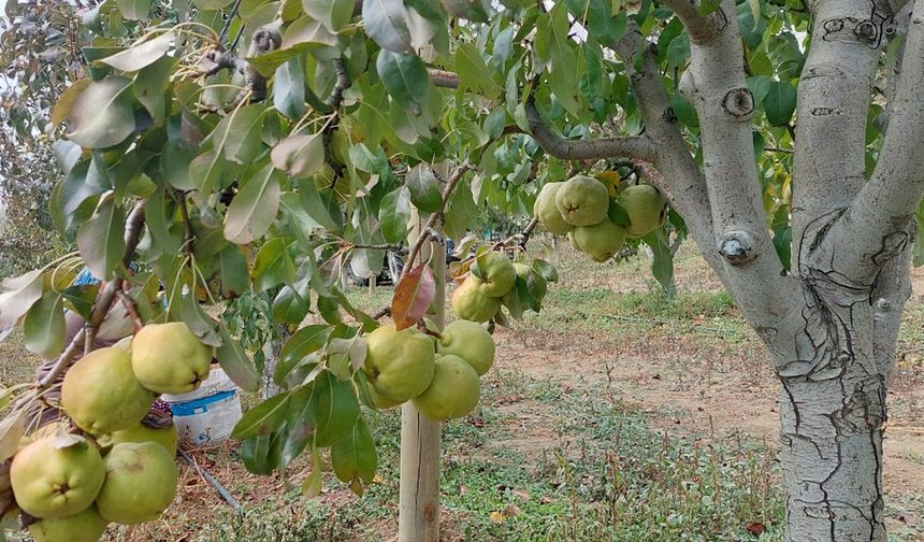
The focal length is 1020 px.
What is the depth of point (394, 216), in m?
1.35
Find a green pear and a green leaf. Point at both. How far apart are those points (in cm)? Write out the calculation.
Green pear: pixel (104, 393), depth ≈ 95.8 cm
Green leaf: pixel (300, 422), depth ≈ 113.9 cm
Difference across the image ≈ 16.4 cm
Depth difference = 113.9 - 95.8 = 18.1 cm
Total distance = sqrt(difference across the image^2 + depth difference^2) = sqrt(16.4^2 + 18.1^2) = 24.4 cm
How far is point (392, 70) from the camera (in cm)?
95.2
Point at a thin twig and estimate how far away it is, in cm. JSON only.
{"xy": [102, 299], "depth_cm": 101.1}
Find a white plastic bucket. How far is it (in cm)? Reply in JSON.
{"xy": [206, 411], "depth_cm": 377.7}
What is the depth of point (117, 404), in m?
0.96
